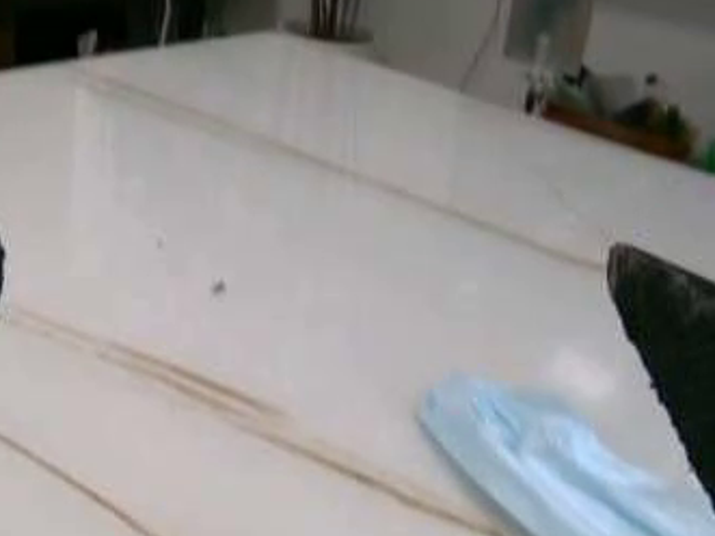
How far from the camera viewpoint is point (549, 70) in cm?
191.7

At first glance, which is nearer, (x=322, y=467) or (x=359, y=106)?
(x=322, y=467)

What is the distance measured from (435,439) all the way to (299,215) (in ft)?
0.748

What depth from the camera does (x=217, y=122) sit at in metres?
0.697

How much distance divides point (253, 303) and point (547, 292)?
8.14 inches

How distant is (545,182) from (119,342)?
44.5 centimetres

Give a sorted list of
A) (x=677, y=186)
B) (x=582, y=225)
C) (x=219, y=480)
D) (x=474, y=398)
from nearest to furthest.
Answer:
1. (x=219, y=480)
2. (x=474, y=398)
3. (x=582, y=225)
4. (x=677, y=186)

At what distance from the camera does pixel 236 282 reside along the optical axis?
1.485 feet

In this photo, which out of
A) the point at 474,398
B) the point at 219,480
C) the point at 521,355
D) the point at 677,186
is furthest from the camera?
the point at 677,186

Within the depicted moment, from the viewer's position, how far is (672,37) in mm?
2218

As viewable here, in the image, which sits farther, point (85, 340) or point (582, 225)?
point (582, 225)

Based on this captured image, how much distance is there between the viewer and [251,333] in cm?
40.6

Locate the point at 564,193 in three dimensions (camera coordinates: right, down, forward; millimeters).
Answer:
(183, -51, 676)

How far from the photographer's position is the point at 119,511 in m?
0.284

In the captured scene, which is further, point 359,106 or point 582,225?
point 359,106

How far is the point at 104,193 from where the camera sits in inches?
20.65

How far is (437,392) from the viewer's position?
378mm

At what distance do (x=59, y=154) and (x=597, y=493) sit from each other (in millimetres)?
455

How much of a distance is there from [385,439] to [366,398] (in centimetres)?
2.7

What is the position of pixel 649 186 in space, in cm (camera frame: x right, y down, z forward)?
(27.0, -5.8, 72.0)

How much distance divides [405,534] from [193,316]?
6.58 inches

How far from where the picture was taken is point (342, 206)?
576mm

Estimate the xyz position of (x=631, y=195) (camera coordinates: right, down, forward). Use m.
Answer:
(0.247, -0.050, 0.698)
